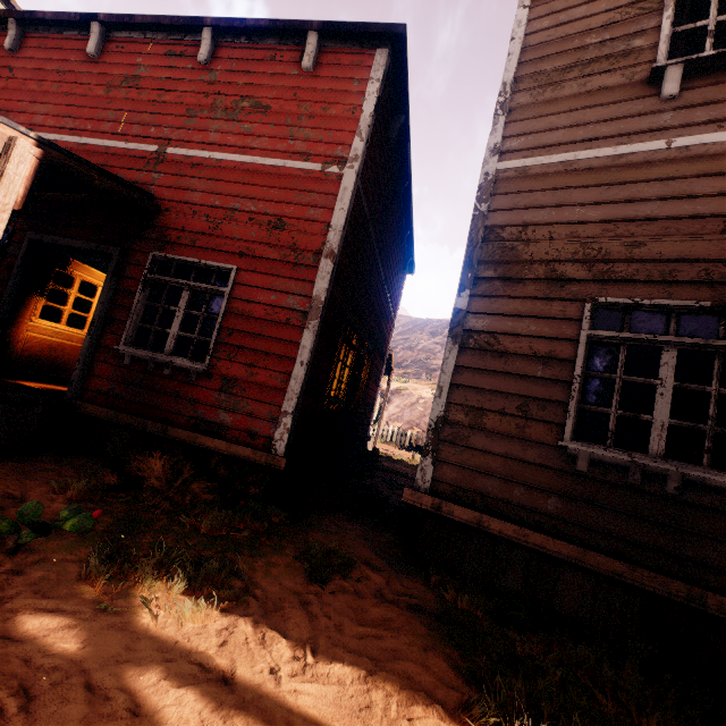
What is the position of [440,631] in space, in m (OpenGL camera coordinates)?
(0.59, -2.04, -2.76)

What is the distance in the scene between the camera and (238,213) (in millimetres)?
5270

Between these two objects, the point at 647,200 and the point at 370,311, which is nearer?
the point at 647,200

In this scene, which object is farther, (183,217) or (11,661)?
(183,217)

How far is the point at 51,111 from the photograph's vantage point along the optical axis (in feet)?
20.2

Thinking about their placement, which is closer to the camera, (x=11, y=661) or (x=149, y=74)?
(x=11, y=661)

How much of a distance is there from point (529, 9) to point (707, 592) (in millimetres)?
6683

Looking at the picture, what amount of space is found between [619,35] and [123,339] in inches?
285

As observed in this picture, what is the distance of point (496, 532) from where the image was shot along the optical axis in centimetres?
349

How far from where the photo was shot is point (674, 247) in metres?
3.40

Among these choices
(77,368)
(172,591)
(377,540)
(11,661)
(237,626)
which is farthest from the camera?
(77,368)

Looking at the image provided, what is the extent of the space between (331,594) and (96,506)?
95.4 inches

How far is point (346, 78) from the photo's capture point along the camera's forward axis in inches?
211

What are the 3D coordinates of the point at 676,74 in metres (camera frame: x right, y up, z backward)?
(3.15, 2.90, -3.64)

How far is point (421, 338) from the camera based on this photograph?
5803cm

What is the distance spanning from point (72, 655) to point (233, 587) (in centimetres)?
107

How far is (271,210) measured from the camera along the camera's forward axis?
5176 mm

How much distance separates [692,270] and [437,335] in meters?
56.1

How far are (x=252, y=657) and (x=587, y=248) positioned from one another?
14.5ft

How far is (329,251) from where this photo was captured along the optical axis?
16.1ft

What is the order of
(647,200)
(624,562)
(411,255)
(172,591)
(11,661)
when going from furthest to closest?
(411,255), (647,200), (624,562), (172,591), (11,661)

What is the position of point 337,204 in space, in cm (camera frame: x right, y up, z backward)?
(-35, 218, -501)

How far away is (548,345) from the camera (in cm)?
374
